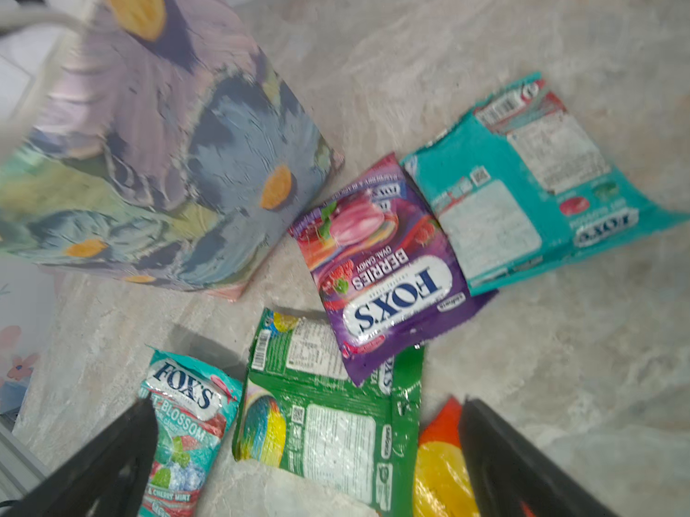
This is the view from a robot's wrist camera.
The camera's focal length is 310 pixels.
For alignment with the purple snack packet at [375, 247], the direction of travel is right.
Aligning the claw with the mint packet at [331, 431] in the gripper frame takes 2.0 cm right and 15.8 cm down.
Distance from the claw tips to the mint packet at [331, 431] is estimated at 18.8 cm.
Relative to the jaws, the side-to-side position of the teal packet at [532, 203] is 17.3 cm right.
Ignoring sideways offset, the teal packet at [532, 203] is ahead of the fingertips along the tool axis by 16.0 cm.
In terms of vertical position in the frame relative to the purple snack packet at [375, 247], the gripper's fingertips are further down.
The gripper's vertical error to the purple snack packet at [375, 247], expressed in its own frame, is 4.7 cm down.
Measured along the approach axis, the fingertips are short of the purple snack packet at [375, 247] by 19.0 cm.
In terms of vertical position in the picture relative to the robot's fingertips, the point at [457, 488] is further down.
